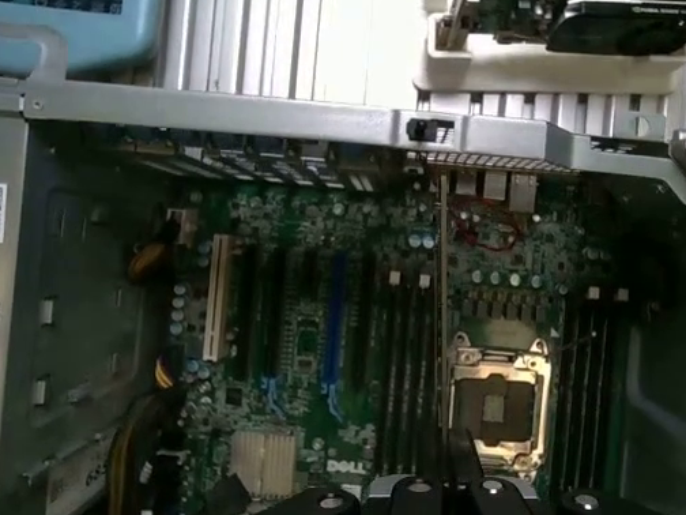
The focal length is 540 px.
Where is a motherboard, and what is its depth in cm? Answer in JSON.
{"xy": [321, 372], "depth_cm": 37.7}
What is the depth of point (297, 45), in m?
0.394
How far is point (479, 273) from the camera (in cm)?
37.2
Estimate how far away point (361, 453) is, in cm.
37.7
